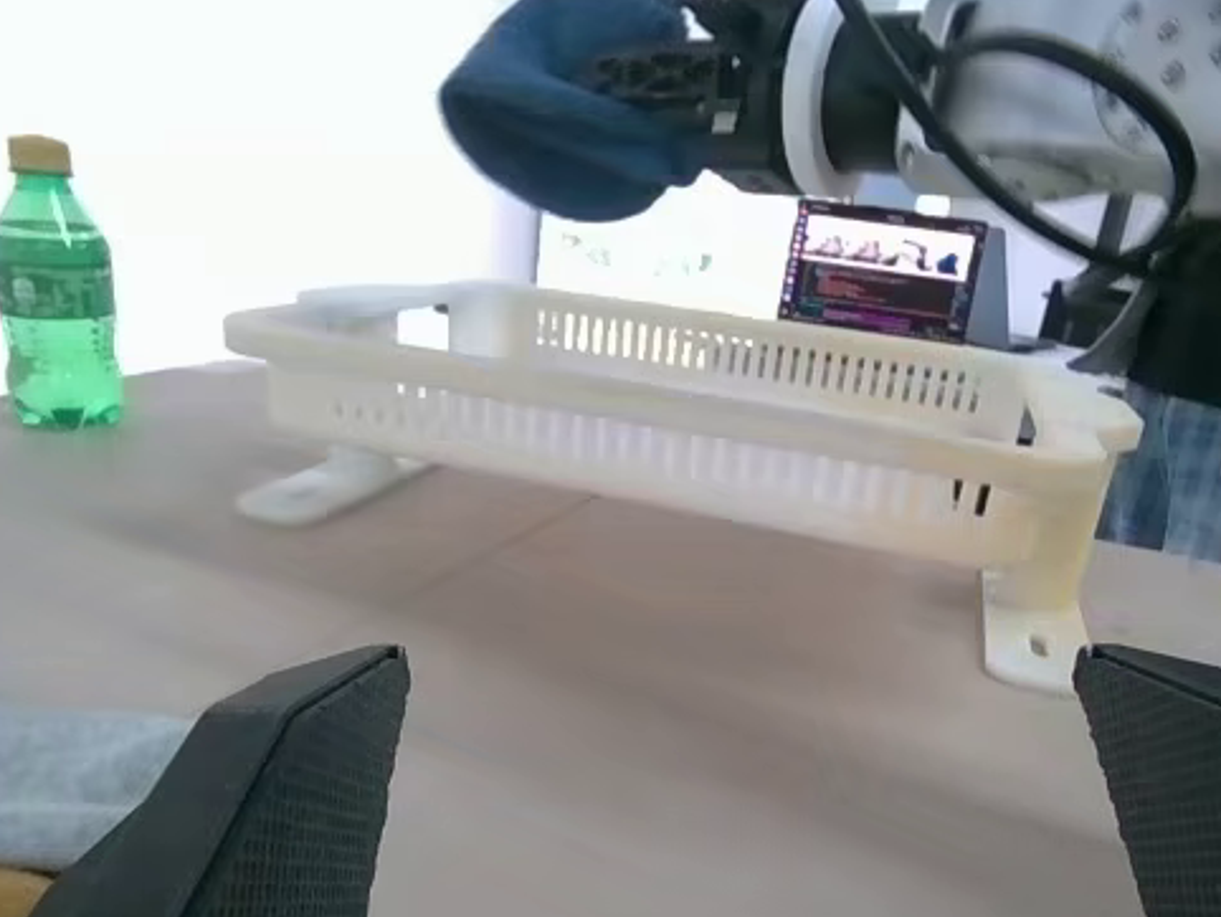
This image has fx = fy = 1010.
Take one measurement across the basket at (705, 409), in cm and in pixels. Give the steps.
Actual size ≈ 38.1 cm
Opposite edges: (374, 294), (1092, 544)
Size in pixels = sqrt((1092 - 374)^2 + (544 - 294)^2) = 760 px
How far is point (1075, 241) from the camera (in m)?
0.289
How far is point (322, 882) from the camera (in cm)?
7.8
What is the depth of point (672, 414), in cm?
35.4
